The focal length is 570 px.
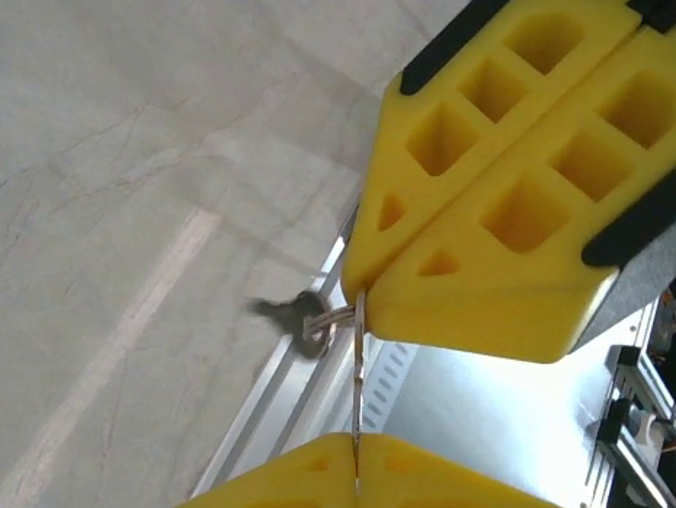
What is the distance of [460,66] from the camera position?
9.6 cm

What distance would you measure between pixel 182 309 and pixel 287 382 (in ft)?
0.31

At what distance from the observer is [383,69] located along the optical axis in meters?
0.46

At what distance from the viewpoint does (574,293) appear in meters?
0.08

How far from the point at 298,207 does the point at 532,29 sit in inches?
12.30

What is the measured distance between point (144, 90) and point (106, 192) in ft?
0.21

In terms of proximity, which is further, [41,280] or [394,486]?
[41,280]

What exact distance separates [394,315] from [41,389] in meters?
0.26

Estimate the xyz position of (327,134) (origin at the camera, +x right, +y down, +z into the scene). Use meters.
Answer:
(-0.007, -0.087, 0.419)

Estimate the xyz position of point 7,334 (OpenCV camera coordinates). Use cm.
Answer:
(-16.1, 3.9, 28.2)

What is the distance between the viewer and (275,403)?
38.8 cm

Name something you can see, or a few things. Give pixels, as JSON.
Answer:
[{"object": "small key ring", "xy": [329, 320]}]

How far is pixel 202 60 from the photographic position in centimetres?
35.1

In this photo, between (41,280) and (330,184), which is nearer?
(41,280)

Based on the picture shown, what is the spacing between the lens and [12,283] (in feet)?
0.93

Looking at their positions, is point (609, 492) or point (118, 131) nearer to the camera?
point (118, 131)

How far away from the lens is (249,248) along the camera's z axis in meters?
0.38

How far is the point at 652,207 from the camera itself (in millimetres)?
78
